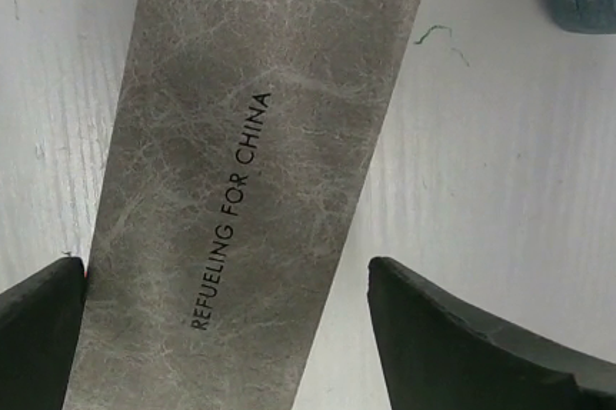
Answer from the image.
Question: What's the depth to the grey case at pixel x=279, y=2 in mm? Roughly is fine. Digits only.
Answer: 130

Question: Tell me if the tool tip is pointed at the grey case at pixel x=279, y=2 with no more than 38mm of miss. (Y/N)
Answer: N.

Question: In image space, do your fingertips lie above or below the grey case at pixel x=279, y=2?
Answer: Below.

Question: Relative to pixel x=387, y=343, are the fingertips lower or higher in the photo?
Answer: Higher.

